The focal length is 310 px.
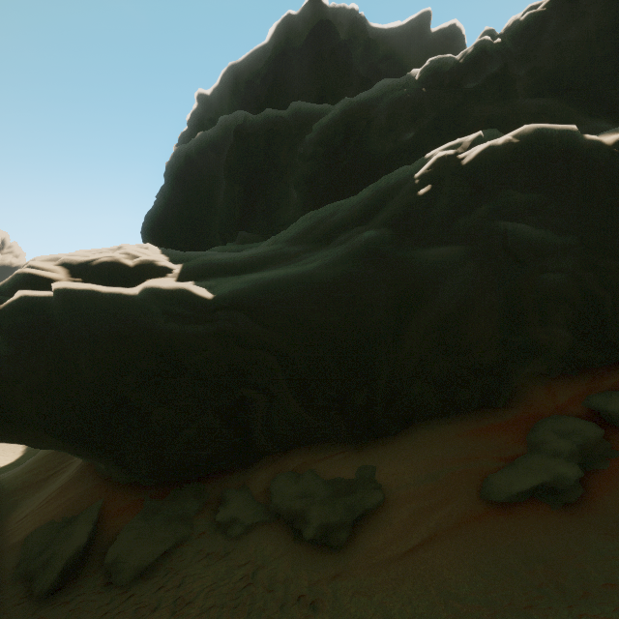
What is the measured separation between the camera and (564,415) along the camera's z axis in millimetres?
9359

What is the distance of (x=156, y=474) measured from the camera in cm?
1077

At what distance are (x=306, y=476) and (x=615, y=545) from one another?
7.25 metres

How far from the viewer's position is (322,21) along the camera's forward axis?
131 feet

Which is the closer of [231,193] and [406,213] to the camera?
[406,213]

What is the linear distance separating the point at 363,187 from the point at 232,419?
17.1 metres

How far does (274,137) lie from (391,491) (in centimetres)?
2654

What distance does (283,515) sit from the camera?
877 centimetres

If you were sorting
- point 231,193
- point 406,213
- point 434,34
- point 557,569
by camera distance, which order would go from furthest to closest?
point 434,34, point 231,193, point 406,213, point 557,569

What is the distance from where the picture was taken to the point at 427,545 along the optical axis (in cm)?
693

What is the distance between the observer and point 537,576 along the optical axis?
19.8ft

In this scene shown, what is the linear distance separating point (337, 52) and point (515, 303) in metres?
45.9

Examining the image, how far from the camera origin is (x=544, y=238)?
8.60 meters

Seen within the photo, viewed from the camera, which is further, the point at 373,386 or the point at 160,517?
the point at 160,517

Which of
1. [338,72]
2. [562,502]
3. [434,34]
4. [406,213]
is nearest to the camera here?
[562,502]

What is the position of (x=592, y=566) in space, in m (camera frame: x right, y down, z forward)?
(5.55, 5.04, 6.07)

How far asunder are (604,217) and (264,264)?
11.0 metres

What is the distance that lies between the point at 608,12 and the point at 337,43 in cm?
3397

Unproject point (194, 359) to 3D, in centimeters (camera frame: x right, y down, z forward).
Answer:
(-372, 162, 1005)

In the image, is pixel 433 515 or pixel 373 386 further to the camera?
pixel 373 386

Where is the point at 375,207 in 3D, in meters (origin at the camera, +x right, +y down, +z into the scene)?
(2.72, -4.20, 12.73)

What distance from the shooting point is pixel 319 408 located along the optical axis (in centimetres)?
1016

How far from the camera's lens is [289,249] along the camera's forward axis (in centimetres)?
1297
